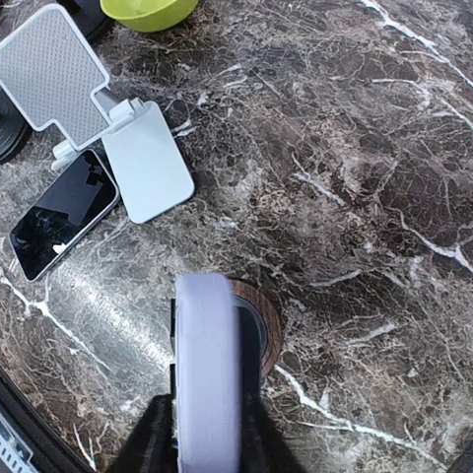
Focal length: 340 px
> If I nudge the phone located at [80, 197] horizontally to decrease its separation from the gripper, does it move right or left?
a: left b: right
b
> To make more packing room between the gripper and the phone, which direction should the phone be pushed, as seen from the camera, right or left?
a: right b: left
b
